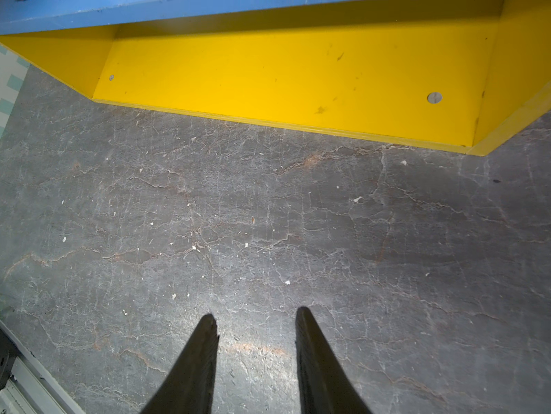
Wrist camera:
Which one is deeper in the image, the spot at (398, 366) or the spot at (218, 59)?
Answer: The spot at (218, 59)
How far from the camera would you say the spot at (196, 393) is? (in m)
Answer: About 0.063 meters
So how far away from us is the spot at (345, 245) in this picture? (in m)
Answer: About 0.213 meters
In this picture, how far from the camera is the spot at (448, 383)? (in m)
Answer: About 0.180 meters
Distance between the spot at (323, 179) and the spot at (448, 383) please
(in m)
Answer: About 0.166 meters
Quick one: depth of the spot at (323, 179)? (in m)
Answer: About 0.228 meters
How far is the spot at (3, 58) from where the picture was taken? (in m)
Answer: About 0.467 meters
